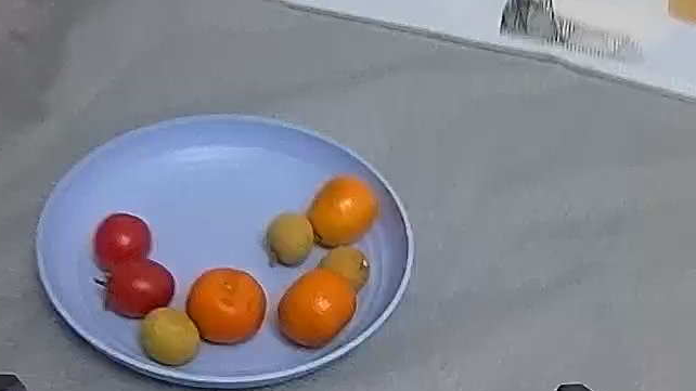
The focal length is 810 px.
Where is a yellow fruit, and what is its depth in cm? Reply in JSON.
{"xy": [342, 259], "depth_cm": 41.8}
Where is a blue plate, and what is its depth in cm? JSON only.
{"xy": [209, 181], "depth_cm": 47.6}
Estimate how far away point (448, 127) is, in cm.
53.9
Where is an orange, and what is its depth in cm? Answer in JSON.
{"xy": [228, 303], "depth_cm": 38.1}
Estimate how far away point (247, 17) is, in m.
0.632
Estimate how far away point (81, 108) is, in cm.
53.9
